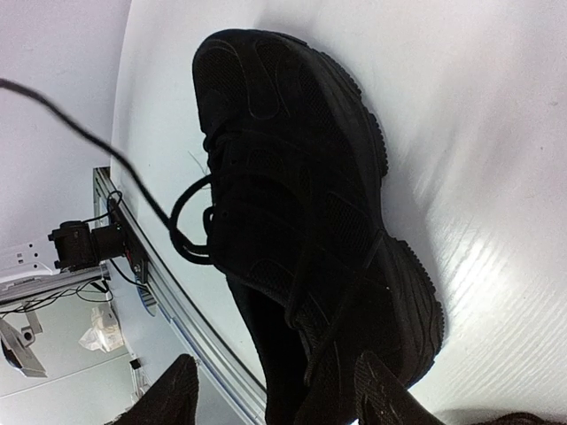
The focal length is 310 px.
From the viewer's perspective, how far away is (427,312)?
15.5 centimetres

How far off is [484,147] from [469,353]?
128mm

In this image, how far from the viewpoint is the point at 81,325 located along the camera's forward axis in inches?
51.54

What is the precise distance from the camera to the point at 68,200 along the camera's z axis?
1.917 feet

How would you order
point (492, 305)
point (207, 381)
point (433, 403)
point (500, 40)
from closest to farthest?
point (500, 40), point (492, 305), point (433, 403), point (207, 381)

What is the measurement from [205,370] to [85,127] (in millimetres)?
516

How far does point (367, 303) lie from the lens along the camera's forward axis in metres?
0.143

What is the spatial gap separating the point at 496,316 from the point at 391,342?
73 millimetres

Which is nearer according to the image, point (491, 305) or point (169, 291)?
point (491, 305)

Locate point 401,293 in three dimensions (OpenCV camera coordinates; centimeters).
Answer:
(6.3, 4.1, 14.3)

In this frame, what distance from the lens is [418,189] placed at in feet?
0.553

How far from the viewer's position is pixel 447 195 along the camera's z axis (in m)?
0.156

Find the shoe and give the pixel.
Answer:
[301,177]

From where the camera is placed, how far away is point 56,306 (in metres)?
1.179

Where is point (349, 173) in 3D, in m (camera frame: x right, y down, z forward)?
(0.038, -0.021, 0.155)

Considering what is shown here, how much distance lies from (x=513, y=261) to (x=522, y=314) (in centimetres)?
3.4

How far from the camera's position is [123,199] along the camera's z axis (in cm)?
56.2

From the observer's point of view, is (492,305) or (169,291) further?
(169,291)
